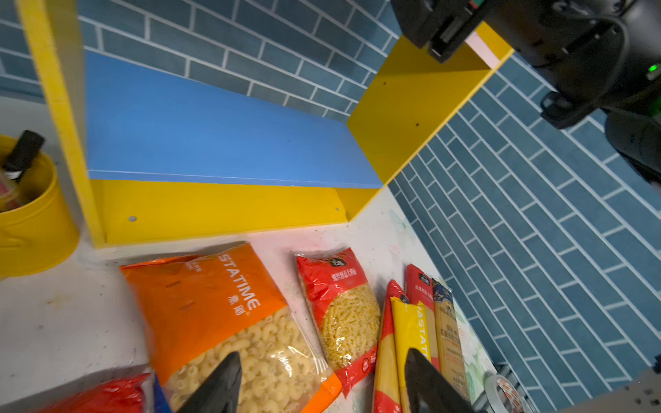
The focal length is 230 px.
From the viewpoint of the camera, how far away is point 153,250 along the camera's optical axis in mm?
354

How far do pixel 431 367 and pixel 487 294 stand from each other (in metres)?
0.772

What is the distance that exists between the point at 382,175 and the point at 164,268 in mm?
448

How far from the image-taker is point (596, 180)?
0.510 m

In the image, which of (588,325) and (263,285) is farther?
(588,325)

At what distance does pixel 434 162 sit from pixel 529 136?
0.247 m

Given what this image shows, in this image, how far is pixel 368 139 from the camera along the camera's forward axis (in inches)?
22.07

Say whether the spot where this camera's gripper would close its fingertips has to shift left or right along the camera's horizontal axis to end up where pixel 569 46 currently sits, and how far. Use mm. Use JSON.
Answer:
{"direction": "right", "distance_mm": 134}

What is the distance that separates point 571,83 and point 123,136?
0.403m

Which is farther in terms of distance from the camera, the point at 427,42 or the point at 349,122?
the point at 349,122

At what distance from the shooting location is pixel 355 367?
38.6 centimetres

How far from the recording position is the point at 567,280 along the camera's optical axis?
55.2 cm

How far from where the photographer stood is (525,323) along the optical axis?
0.617 meters

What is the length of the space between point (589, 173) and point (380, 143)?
0.468 m

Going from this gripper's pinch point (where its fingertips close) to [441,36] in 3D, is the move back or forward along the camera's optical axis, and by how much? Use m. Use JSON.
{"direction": "forward", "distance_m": 0.041}

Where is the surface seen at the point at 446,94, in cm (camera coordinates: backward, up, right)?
(-41.8, 22.2, 22.5)

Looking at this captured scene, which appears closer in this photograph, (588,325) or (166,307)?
(166,307)

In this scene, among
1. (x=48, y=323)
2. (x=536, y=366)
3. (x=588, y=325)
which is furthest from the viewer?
(x=536, y=366)

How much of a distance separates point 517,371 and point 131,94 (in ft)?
3.317

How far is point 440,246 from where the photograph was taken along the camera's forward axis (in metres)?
0.791

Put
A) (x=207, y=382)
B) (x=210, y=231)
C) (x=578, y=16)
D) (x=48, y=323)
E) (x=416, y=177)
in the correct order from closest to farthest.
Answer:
1. (x=207, y=382)
2. (x=578, y=16)
3. (x=48, y=323)
4. (x=210, y=231)
5. (x=416, y=177)

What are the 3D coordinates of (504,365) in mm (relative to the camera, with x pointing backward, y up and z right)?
(-655, -369, 522)

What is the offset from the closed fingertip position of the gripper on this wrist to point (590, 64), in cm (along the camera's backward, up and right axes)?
(-3.3, 13.3, 14.8)

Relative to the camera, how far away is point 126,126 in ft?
0.910

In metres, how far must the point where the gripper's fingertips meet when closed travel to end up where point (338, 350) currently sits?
0.326

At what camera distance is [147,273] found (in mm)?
290

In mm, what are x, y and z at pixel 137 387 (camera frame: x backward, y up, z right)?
(-255, -166, -203)
